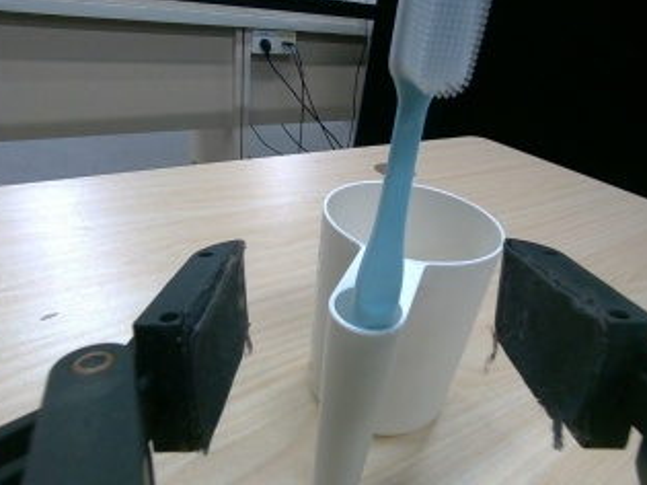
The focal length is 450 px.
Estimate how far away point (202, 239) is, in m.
0.34
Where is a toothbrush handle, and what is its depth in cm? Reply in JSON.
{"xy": [378, 274], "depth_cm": 11.2}
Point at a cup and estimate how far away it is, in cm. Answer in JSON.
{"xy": [454, 235], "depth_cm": 21.3}
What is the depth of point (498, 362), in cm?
25.7
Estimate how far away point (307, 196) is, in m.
0.44
